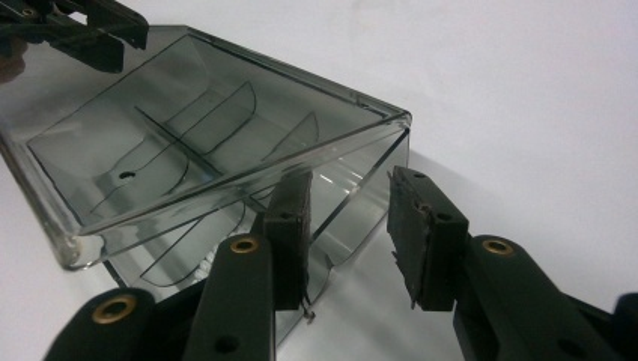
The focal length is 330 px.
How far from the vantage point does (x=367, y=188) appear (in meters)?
0.123

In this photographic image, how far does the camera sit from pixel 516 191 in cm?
15.9

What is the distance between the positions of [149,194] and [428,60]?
203mm

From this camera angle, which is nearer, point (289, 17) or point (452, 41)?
point (452, 41)

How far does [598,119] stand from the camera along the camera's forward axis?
0.570 ft

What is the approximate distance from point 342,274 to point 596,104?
16.9 cm

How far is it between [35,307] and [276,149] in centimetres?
15.8

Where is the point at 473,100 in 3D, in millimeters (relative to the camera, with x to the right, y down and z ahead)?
(95, -49, 200)

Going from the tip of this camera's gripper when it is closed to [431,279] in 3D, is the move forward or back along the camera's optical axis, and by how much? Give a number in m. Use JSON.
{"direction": "back", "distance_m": 0.036}

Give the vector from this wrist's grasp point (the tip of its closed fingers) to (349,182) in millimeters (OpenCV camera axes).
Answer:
(8, -5, 68)

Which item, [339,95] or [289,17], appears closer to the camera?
[339,95]

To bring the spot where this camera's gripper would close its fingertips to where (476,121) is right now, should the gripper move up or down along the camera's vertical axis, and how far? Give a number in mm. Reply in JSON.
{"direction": "up", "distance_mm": 41}

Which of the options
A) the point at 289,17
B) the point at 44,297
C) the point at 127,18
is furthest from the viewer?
the point at 289,17

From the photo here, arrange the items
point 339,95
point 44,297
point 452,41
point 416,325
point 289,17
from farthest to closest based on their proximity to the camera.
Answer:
point 289,17, point 452,41, point 44,297, point 339,95, point 416,325

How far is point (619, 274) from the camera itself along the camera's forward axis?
0.130m

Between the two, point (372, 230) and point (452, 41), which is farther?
point (452, 41)

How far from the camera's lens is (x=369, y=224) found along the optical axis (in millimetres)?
162

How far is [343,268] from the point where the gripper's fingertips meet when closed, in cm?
5.5

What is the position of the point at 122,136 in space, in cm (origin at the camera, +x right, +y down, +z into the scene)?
(-13.8, -3.1, 22.9)

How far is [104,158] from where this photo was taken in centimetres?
22.3

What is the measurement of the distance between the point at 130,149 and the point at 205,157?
2.36 inches

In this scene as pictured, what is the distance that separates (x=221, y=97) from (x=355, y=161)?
0.406 feet

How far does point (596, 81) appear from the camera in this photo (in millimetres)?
189

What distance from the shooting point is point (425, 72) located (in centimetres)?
22.3

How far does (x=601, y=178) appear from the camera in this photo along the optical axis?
0.507 feet

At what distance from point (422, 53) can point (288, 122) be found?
0.112 meters

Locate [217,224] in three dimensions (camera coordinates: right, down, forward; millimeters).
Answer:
(-56, 25, 182)
